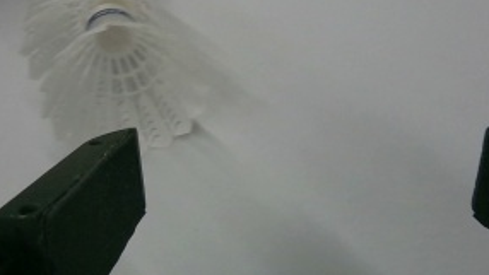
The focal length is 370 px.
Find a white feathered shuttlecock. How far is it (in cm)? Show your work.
Position in the image: (127, 79)
Endpoints: (22, 49), (207, 58)
Apparent span = sqrt((207 - 22)^2 + (58 - 49)^2) = 185 px
Physical span: about 10.7 cm
Distance from the camera = focal length * physical span / apparent span = 370 * 10.7 / 185 = 21.4 cm
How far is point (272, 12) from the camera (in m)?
0.245
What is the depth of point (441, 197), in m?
0.161
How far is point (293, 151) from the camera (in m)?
0.174
